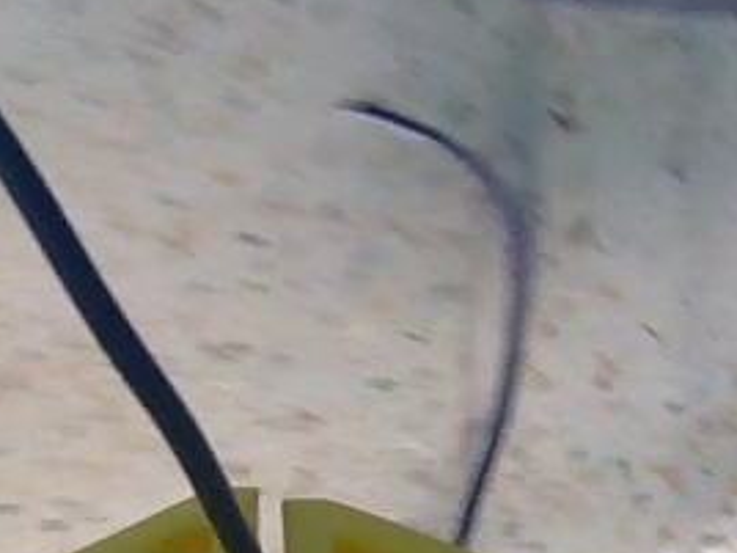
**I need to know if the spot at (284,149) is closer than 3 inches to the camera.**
no

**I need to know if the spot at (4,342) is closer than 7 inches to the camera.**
yes

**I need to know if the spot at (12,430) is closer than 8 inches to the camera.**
yes

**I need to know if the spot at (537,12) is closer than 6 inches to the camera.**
yes

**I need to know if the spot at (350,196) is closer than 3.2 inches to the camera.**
no

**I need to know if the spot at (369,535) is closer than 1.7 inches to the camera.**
no

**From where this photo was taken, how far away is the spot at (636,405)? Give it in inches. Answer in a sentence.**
Looking through the camera, the spot at (636,405) is about 5.2 inches away.

